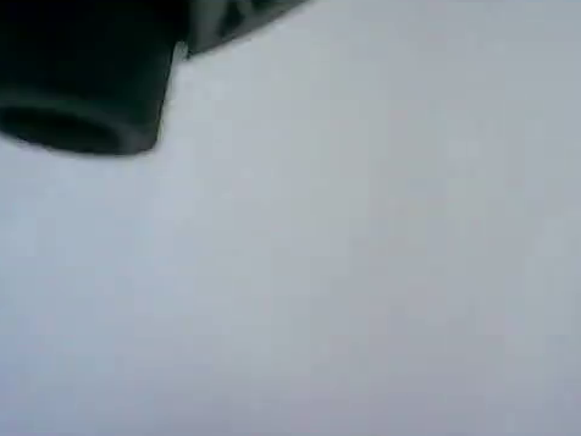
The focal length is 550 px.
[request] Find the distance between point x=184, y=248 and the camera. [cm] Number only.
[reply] 24.0
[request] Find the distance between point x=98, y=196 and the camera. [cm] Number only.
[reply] 23.8
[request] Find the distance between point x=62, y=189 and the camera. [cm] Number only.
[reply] 23.9
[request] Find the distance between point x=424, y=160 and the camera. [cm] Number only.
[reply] 22.2
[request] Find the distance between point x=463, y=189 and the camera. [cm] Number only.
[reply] 22.3
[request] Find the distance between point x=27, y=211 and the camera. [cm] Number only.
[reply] 24.3
